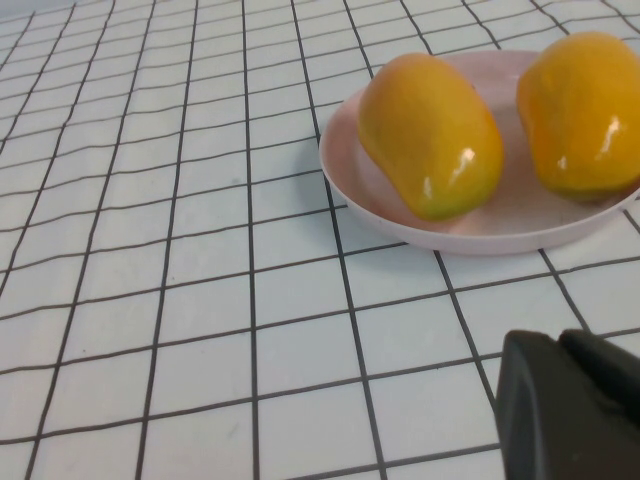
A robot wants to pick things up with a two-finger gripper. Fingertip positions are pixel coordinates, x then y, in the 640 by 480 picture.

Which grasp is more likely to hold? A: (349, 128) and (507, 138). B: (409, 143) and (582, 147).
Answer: A

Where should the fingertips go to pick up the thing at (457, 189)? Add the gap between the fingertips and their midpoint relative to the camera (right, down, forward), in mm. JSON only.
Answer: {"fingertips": [[346, 143], [508, 144]], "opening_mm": 88, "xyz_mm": [59, -57, 332]}

